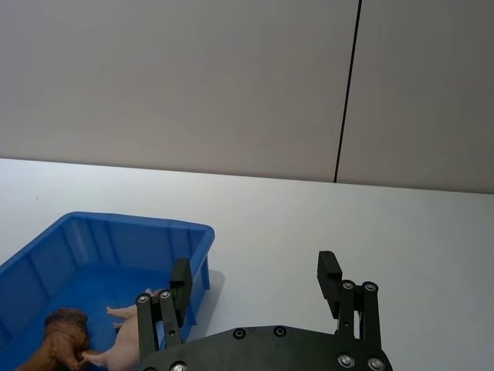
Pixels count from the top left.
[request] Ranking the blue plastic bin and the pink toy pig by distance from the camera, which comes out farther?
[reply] The blue plastic bin
